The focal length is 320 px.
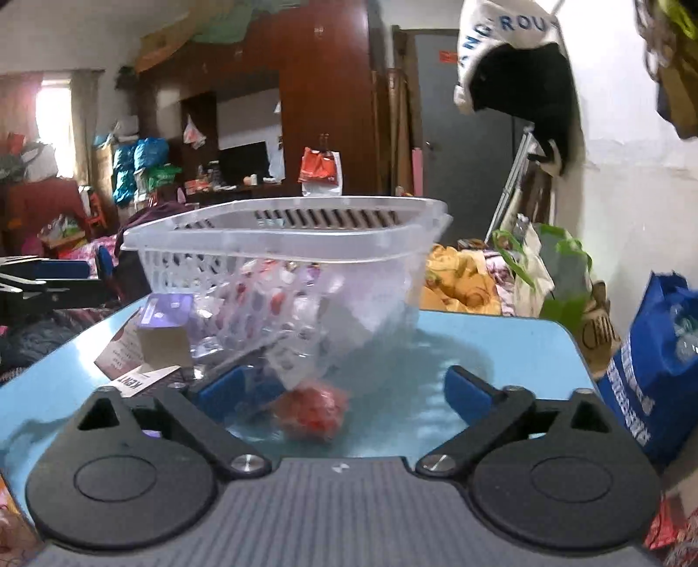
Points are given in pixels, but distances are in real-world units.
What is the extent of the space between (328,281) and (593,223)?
1099 mm

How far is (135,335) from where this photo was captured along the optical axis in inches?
9.21

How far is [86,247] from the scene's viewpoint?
5.167 feet

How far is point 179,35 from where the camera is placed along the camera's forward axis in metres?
2.203

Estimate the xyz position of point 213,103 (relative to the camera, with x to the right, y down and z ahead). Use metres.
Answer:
(-1.420, -1.998, 2.848)

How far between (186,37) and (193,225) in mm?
3374

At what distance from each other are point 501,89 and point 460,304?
82.5 centimetres

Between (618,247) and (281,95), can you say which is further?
(281,95)

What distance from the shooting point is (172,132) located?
269.0 cm

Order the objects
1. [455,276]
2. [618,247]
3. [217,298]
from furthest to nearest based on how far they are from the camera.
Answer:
[455,276]
[618,247]
[217,298]

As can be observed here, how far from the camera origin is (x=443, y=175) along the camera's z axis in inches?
95.06

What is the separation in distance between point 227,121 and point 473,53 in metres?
2.804

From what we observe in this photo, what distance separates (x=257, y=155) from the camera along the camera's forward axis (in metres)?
2.778

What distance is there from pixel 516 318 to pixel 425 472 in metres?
0.321

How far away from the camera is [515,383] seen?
22.7 cm

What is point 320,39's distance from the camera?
1957 mm

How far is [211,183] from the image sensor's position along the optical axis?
9.463 feet

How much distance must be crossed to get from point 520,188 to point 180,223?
5.583ft

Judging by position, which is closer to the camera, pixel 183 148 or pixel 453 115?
pixel 453 115

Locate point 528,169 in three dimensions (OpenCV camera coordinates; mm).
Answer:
(958, -640, 1432)

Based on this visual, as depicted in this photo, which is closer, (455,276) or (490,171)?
(455,276)

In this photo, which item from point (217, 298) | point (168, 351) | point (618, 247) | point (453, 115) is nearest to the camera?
point (168, 351)

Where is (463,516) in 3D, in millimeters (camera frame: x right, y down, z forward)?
(19, 36, 40)
